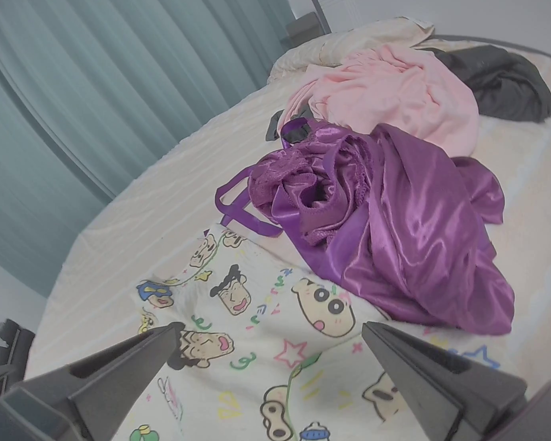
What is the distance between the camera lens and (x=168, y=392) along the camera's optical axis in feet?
0.471

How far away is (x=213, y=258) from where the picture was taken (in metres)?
0.247

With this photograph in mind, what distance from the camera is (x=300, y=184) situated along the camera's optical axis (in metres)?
0.209

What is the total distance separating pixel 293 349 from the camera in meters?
0.127

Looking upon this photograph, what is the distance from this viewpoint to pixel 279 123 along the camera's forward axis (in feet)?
1.160

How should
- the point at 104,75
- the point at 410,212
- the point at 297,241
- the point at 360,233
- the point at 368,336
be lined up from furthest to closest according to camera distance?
the point at 104,75
the point at 297,241
the point at 360,233
the point at 410,212
the point at 368,336

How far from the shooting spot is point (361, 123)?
208 mm

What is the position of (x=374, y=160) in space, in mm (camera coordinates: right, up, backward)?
(81, 49, -157)

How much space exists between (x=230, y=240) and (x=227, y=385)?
0.158 m

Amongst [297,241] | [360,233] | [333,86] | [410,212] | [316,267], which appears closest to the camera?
[410,212]

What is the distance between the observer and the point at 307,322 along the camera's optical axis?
0.424 ft

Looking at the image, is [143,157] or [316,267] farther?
[143,157]

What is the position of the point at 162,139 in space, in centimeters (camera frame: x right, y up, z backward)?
(-69.7, 51.3, -113.2)

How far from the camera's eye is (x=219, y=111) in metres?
1.185

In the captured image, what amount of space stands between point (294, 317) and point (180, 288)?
0.162m

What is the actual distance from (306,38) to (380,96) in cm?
127.8

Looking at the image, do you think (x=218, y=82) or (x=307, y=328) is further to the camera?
(x=218, y=82)

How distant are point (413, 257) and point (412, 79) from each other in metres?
0.215

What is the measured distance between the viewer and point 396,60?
9.08 inches

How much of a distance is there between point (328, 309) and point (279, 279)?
5.0 cm

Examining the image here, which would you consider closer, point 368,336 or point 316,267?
point 368,336

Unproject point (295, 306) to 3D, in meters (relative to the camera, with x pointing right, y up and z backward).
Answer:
(0.014, -0.060, -0.136)

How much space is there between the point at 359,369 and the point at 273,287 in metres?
0.086
